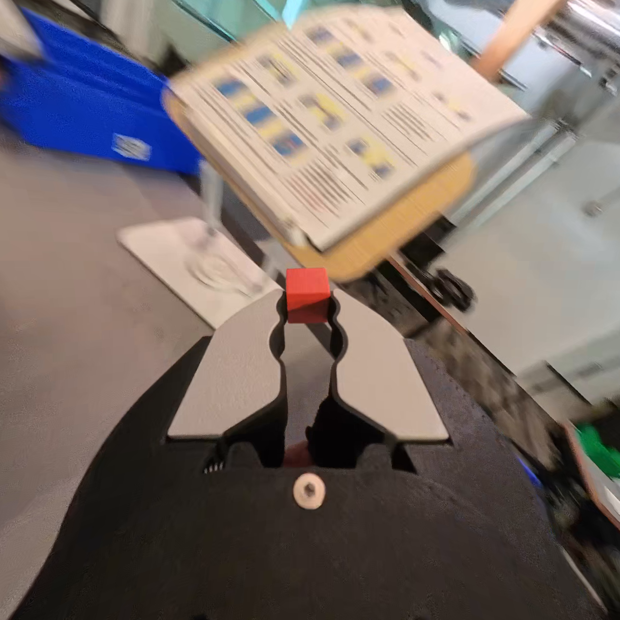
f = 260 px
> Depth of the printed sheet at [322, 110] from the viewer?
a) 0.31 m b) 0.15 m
a
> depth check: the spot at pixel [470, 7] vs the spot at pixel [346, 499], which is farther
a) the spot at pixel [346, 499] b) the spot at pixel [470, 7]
b
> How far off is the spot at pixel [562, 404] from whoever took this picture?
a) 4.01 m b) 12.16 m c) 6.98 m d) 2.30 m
a
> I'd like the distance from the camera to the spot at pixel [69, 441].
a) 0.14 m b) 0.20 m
b
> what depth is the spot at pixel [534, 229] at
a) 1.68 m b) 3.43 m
b
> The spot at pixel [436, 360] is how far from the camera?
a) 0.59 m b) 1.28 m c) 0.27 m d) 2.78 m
d
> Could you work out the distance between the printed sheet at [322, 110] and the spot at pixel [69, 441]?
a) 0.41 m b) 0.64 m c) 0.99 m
a
